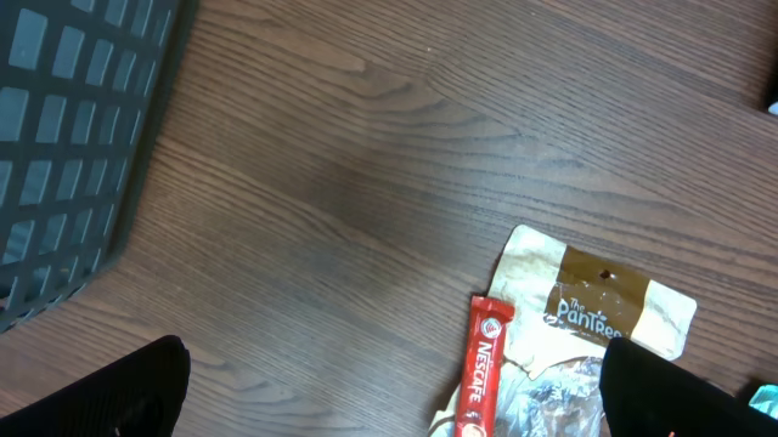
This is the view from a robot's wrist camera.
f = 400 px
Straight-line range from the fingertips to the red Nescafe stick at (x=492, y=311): 9.1 in.
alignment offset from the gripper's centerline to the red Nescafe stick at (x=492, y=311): Right: 3.1 in, down: 5.0 in.
